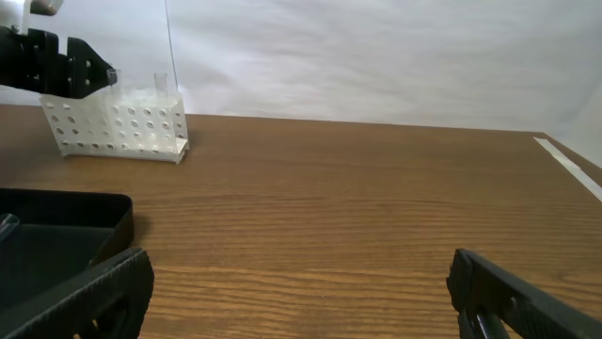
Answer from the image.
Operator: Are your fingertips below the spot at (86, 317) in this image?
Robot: no
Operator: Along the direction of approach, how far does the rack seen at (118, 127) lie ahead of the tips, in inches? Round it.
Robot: approximately 12 inches
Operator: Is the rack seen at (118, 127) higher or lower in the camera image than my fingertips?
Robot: higher
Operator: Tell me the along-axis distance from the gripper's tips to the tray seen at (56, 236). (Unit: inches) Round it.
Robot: approximately 6 inches
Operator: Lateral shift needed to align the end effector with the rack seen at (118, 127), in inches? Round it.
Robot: left by 11 inches
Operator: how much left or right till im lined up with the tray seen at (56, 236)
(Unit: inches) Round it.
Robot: left by 11 inches
